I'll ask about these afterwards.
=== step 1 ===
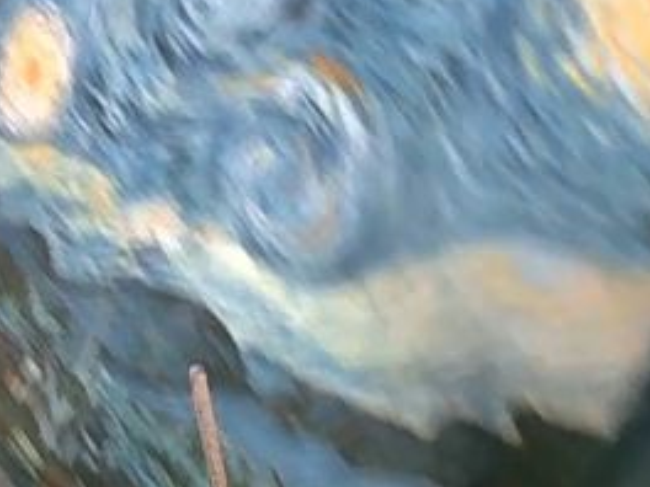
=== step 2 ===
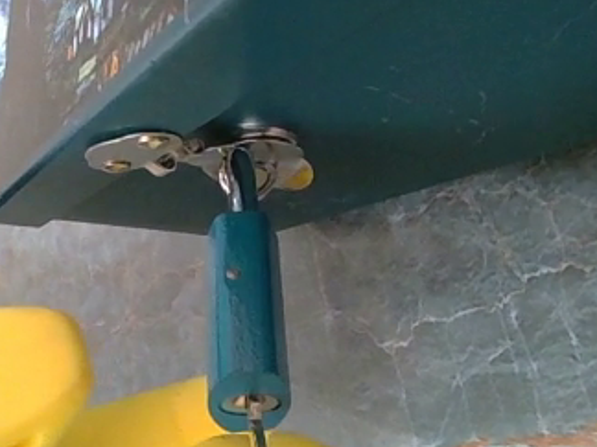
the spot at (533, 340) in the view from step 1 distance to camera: 10.1 centimeters.
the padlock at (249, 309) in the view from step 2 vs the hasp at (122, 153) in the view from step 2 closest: The padlock.
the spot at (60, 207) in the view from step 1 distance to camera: 15.2 centimeters.
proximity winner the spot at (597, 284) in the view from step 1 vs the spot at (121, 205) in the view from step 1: The spot at (597, 284) in the view from step 1.
